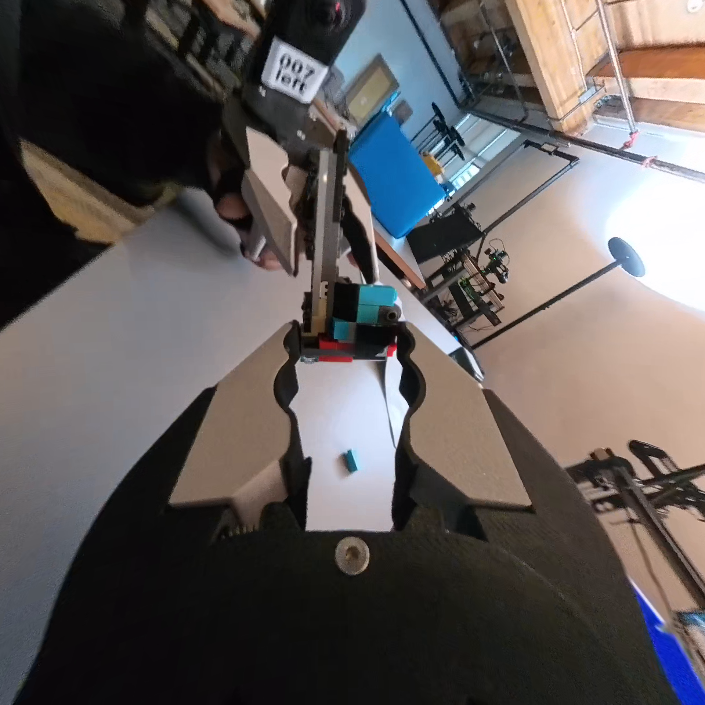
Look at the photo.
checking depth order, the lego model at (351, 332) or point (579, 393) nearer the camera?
The lego model at (351, 332).

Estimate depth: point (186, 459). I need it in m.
0.07 m.

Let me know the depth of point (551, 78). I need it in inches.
143 in.

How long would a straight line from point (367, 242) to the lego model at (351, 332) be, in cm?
9 cm.

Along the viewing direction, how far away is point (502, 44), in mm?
4493 mm.

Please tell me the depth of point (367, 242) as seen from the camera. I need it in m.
0.19 m.

